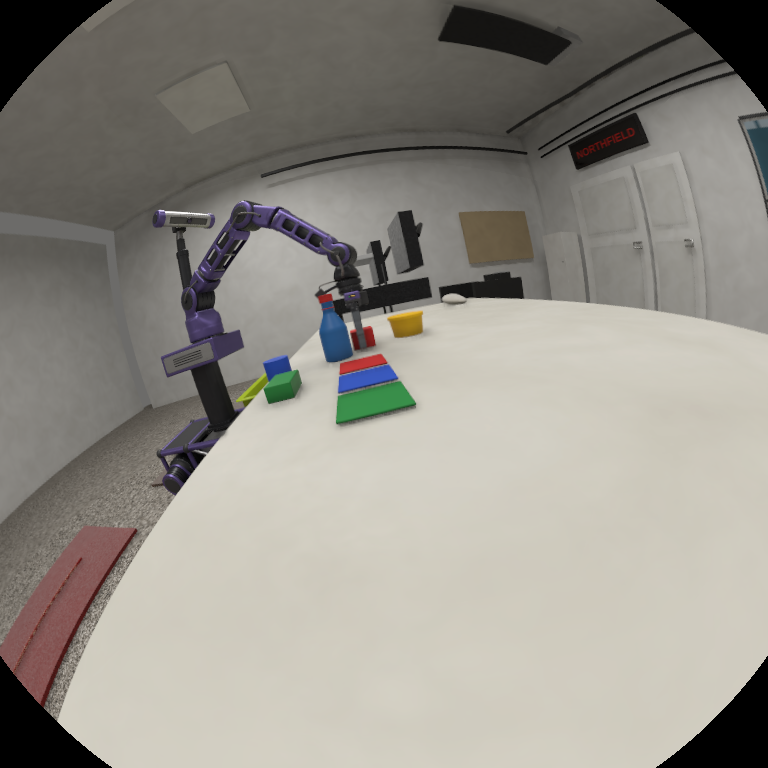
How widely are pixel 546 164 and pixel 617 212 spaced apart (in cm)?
204.4

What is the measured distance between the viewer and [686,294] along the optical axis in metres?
2.081

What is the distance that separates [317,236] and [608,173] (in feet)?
16.650

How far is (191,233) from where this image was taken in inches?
153.92

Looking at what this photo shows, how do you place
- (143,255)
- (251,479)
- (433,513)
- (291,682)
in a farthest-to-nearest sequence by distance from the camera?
(143,255) > (251,479) > (433,513) > (291,682)

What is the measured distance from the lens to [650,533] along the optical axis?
0.289ft

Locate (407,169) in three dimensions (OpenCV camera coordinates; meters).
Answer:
(0.430, -3.921, 4.142)

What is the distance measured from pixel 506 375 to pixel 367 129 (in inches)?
221.18

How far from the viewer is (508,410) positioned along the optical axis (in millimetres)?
265

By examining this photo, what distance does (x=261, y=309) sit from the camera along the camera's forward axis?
4549 mm

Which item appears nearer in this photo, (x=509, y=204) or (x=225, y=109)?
(x=225, y=109)

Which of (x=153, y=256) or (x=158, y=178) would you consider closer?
(x=158, y=178)

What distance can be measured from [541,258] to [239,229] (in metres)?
6.054

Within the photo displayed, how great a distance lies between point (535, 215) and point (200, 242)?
6658mm

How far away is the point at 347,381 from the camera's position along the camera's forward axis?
0.466 m

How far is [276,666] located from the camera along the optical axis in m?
0.075

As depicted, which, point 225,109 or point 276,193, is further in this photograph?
point 276,193

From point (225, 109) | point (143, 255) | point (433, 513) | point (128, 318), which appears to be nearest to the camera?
point (433, 513)

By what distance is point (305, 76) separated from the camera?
6.333 ft

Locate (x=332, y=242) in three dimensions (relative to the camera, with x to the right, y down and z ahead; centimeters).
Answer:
(-13.3, -36.5, 66.1)

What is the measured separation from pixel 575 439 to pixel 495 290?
319.3 centimetres

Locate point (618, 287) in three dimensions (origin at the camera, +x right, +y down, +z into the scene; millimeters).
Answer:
(3861, -1589, 3353)

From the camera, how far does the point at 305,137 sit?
3468 mm
